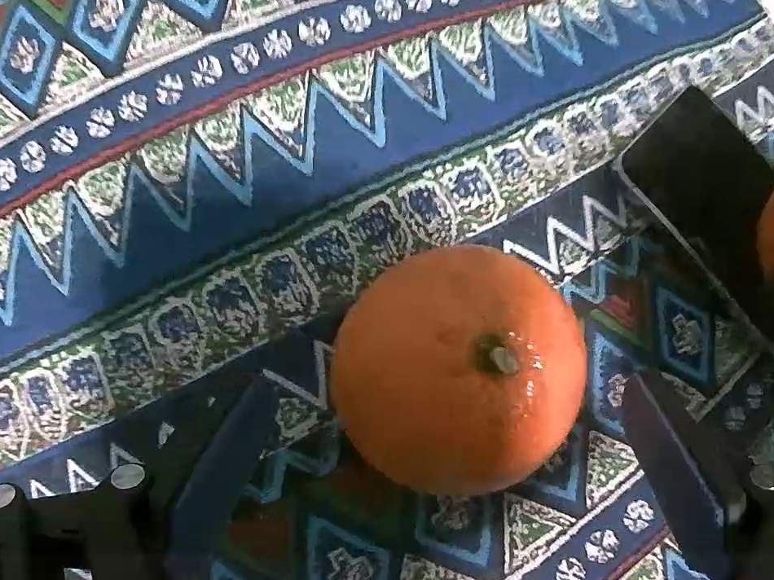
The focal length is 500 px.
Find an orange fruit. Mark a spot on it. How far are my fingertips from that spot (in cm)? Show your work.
Where the fingertips would meet: at (444, 366), depth ≈ 13.1 cm
Orange fruit: at (455, 387), depth ≈ 9.9 cm
Forward = object depth - fingertip depth = 9.9 - 13.1 = -3.2 cm
Right of the fingertips ≈ 0.2 cm
Down from the fingertips ≈ -0.4 cm
Distance = √(forward² + right² + down²) = √((-3.2)² + 0.2² + (-0.4)²) = 3.2 cm
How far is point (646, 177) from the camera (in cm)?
17.6
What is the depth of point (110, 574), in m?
0.046
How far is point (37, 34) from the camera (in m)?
0.126
